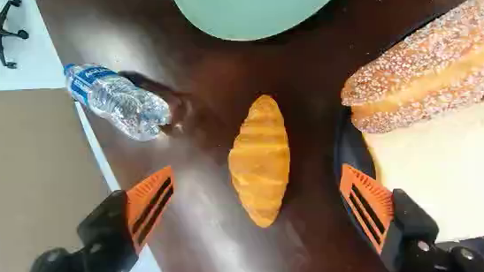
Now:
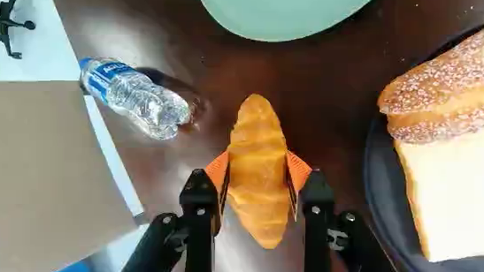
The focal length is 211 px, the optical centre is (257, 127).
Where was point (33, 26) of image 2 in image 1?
[26, 36]
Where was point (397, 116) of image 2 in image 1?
[357, 107]
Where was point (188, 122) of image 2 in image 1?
[169, 123]
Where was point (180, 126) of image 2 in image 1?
[162, 127]
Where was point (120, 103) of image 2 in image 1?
[101, 106]
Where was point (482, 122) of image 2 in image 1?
[435, 108]
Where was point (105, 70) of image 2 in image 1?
[86, 74]
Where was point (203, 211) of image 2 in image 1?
moved
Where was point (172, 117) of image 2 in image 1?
[152, 119]
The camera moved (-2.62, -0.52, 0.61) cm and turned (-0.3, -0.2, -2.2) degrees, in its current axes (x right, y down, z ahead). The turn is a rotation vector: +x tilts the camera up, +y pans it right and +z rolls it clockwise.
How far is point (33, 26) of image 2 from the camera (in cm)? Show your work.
Same point in image 1: (26, 36)
Lens distortion: too large to triangulate
Depth by eye ≈ 187.0 cm
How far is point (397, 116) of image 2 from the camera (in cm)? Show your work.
Same point in image 1: (357, 107)
Lens distortion: small
Corrected for the turn = (357, 107) rotated by (0.3, 0.2, 2.2) degrees = (359, 110)
Disparity in x = 359 - 397 = -38 px
Pixels from centre = 359 - 257 = 102 px
Depth = (focal length · move right - pixels from centre · move ahead) / disparity = (211 · (-2.62) - 102 · 0.61) / (-38) = (-552.82 - 62.22) / (-38) = -615.04 / (-38) = 16.2 cm
